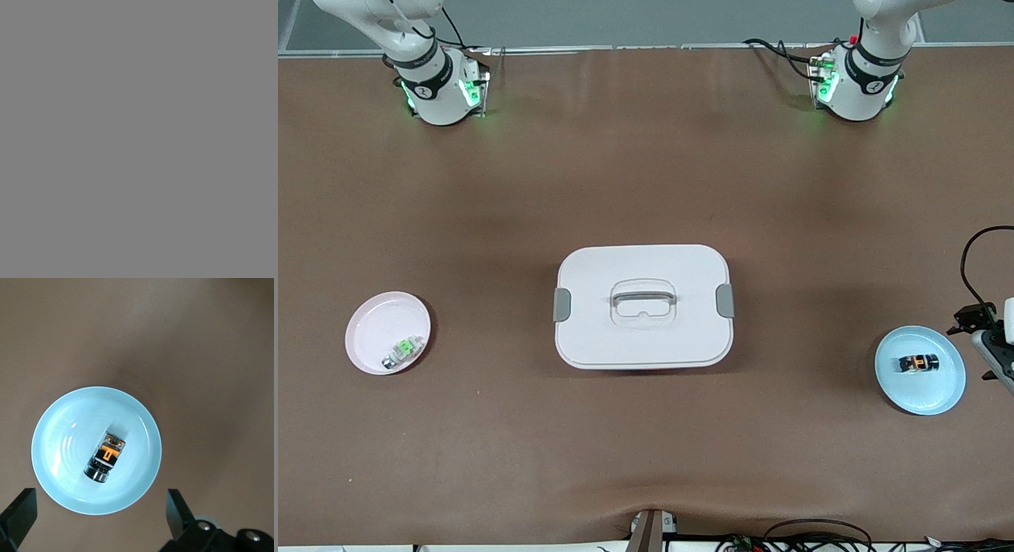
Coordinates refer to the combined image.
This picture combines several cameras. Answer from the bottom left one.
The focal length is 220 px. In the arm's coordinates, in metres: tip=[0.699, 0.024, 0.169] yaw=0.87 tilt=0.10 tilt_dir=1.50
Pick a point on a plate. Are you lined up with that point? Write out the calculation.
Plate: pixel (57, 449)
Spot straight below the gripper: (100, 460)
Offset right in the picture ~ -0.061 m
Offset up in the picture ~ 0.013 m
Picture right, in the arm's axes = (cos(yaw), sin(yaw)) = (cos(0.87), sin(0.87)) = (0.645, 0.764)
Picture up, in the arm's axes = (-sin(yaw), cos(yaw)) = (-0.764, 0.645)
Move = offset right * picture right + offset up * picture up = -0.061 * (0.645, 0.764) + 0.013 * (-0.764, 0.645) = (-0.049, -0.038) m
Target = tip + move = (0.699, 0.024) + (-0.049, -0.038) = (0.650, -0.014) m
Length of the move = sqrt((-0.049)**2 + (-0.038)**2) = 0.062 m
Lined up (within 0.02 m)? 0.062 >= 0.02, so no
